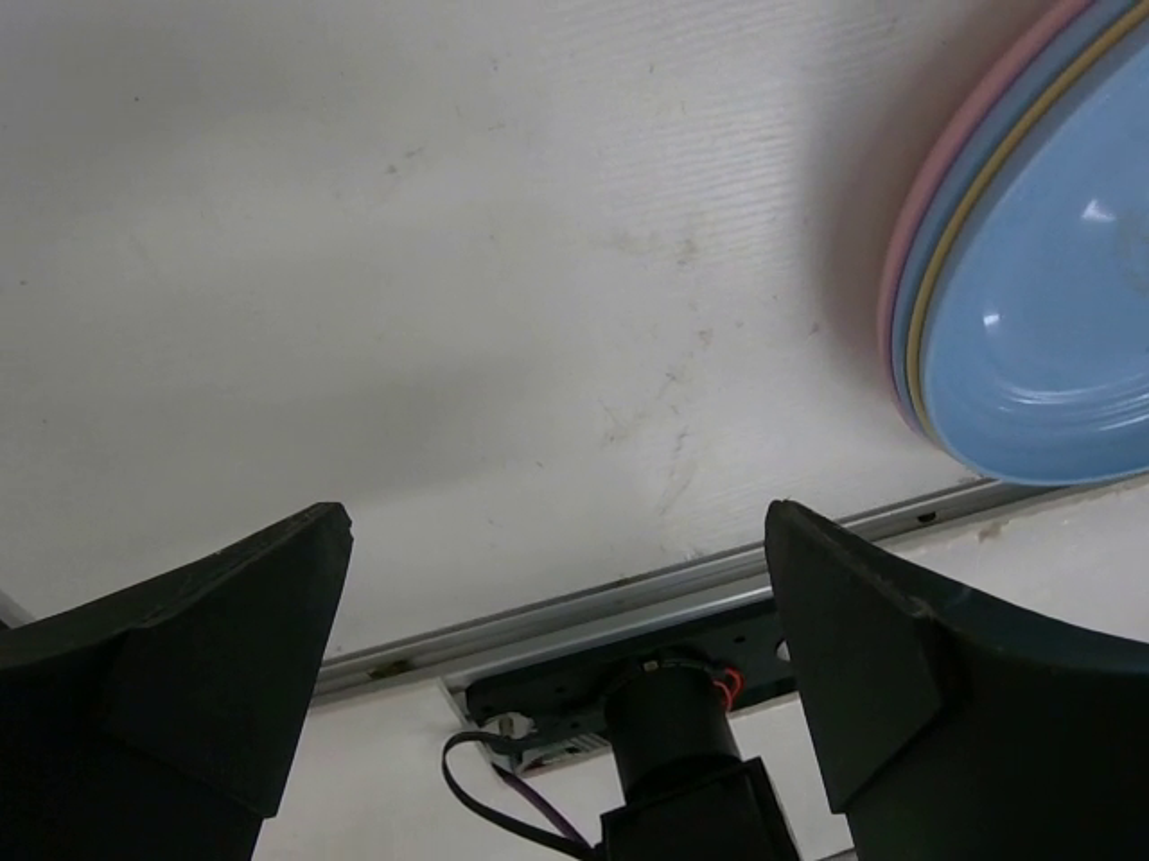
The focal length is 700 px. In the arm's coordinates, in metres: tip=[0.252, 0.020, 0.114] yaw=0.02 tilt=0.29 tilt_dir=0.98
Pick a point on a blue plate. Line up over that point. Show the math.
Blue plate: at (1034, 348)
Going straight down, the gripper lands at: (506, 301)
Offset right in the image: about 0.188 m
Offset up in the image: about -0.024 m
Image right, in the arm's axes = (cos(yaw), sin(yaw)) = (cos(0.02), sin(0.02)) = (1.000, 0.020)
Image up, in the arm's axes = (-sin(yaw), cos(yaw)) = (-0.020, 1.000)
Move = offset right * image right + offset up * image up = 0.188 * (1.000, 0.020) + (-0.024) * (-0.020, 1.000) = (0.188, -0.020) m
Goal = tip + move = (0.252, 0.020) + (0.188, -0.020) = (0.440, 0.000) m
Length of the move = sqrt(0.188^2 + (-0.020)^2) = 0.189 m
Lined up to begin with (within 0.02 m)? 0.189 >= 0.02, so no
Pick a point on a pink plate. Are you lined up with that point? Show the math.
Pink plate: at (988, 81)
Going straight down, the gripper lands at: (506, 301)
Offset right in the image: about 0.135 m
Offset up in the image: about 0.065 m
Image right, in the arm's axes = (cos(yaw), sin(yaw)) = (cos(0.02), sin(0.02)) = (1.000, 0.020)
Image up, in the arm's axes = (-sin(yaw), cos(yaw)) = (-0.020, 1.000)
Move = offset right * image right + offset up * image up = 0.135 * (1.000, 0.020) + 0.065 * (-0.020, 1.000) = (0.134, 0.068) m
Goal = tip + move = (0.252, 0.020) + (0.134, 0.068) = (0.386, 0.088) m
Length of the move = sqrt(0.134^2 + 0.068^2) = 0.150 m
Lined up (within 0.02 m)? 0.150 >= 0.02, so no
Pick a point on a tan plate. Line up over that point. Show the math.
Tan plate: at (916, 348)
Going straight down, the gripper lands at: (506, 301)
Offset right in the image: about 0.128 m
Offset up in the image: about -0.010 m
Image right, in the arm's axes = (cos(yaw), sin(yaw)) = (cos(0.02), sin(0.02)) = (1.000, 0.020)
Image up, in the arm's axes = (-sin(yaw), cos(yaw)) = (-0.020, 1.000)
Move = offset right * image right + offset up * image up = 0.128 * (1.000, 0.020) + (-0.010) * (-0.020, 1.000) = (0.128, -0.007) m
Goal = tip + move = (0.252, 0.020) + (0.128, -0.007) = (0.380, 0.013) m
Length of the move = sqrt(0.128^2 + (-0.007)^2) = 0.128 m
Lined up to begin with (within 0.02 m)? 0.128 >= 0.02, so no
